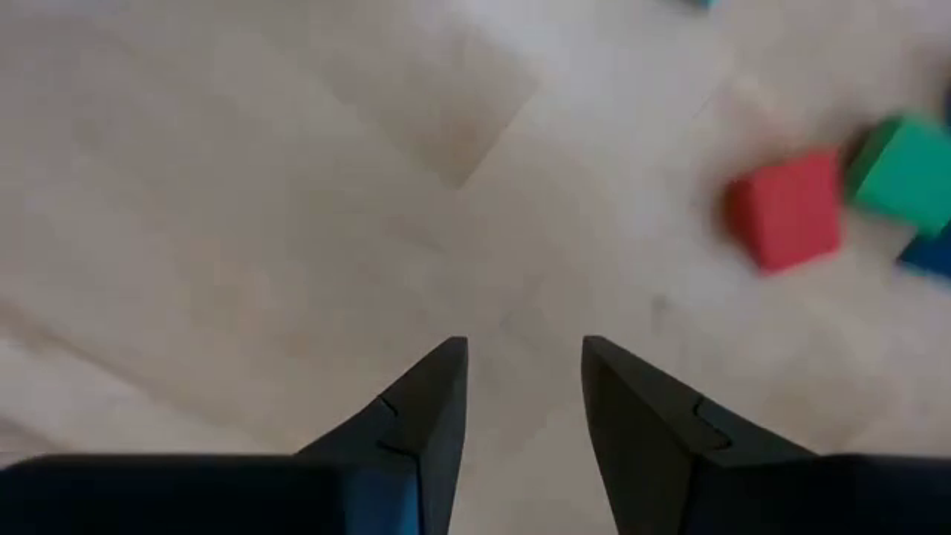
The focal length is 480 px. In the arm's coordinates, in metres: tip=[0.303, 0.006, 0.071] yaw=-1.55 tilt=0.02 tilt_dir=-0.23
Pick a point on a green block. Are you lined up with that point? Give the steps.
Green block: pixel (899, 171)
Spot straight below the gripper: (503, 250)
Offset right in the picture ≈ 0.133 m
Offset up in the picture ≈ 0.031 m
Picture right, in the arm's axes = (cos(yaw), sin(yaw)) = (cos(-1.55), sin(-1.55)) = (0.021, -1.000)
Picture up, in the arm's axes = (-sin(yaw), cos(yaw)) = (1.000, 0.021)
Move = offset right × picture right + offset up × picture up = 0.133 × (0.021, -1.000) + 0.031 × (1.000, 0.021) = (0.034, -0.132) m
New position = tip + move = (0.303, 0.006) + (0.034, -0.132) = (0.337, -0.126) m
Distance to move = √(0.034² + (-0.132)²) = 0.136 m
Lined up (within 0.02 m)? 0.136 ≥ 0.02, so no
